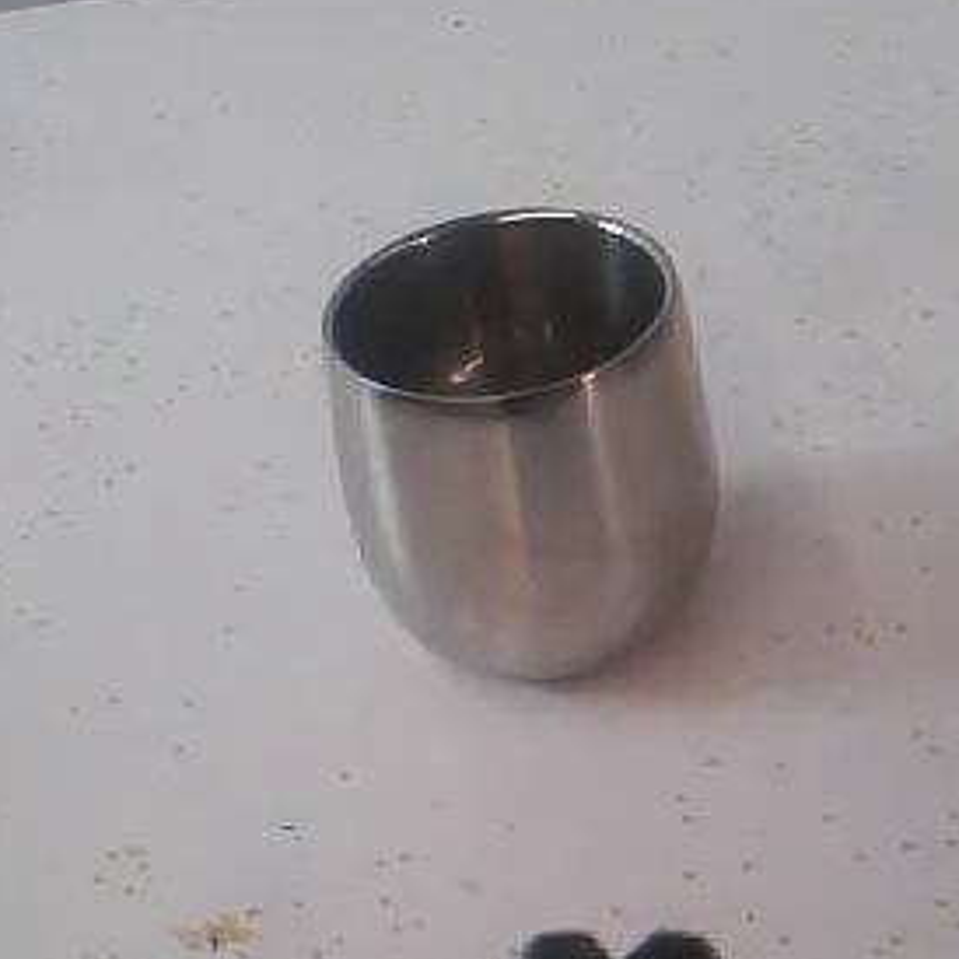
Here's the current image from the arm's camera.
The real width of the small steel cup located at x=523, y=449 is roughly 7.1 cm.
